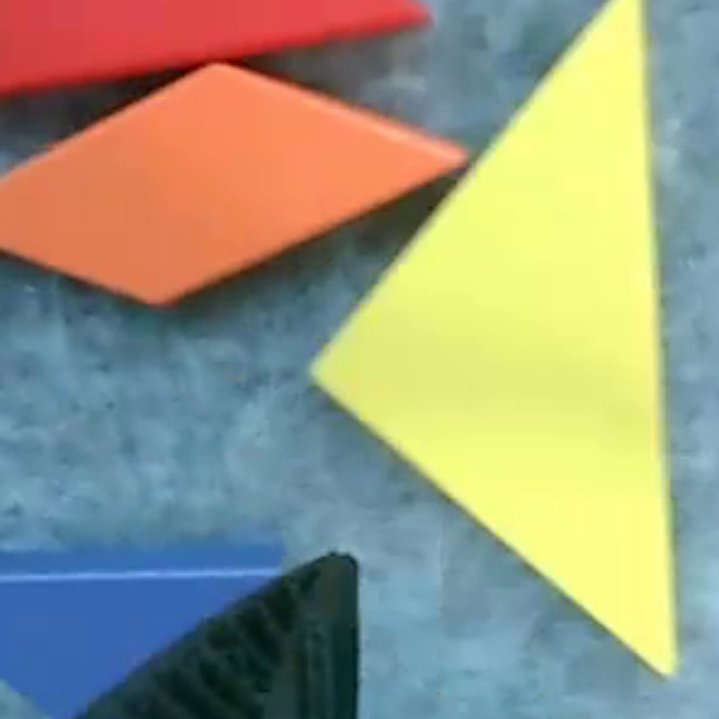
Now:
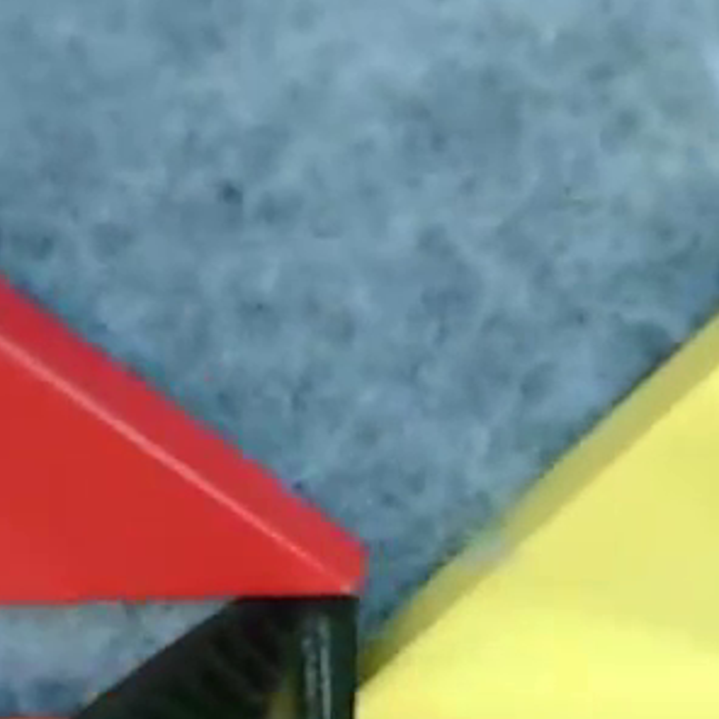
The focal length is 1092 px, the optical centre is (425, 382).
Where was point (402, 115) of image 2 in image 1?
out of view
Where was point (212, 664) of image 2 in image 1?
on the gripper
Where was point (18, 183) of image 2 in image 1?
out of view
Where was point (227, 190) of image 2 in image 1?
out of view
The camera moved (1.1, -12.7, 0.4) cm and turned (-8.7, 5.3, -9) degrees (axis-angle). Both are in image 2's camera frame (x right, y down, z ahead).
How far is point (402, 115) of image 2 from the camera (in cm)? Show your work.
Match in image 1: out of view, so can't triangulate
Depth by eye ≈ 9.7 cm
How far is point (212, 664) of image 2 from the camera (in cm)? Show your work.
Match in image 1: it moves with the camera, so can't triangulate
Depth by eye ≈ 10.1 cm
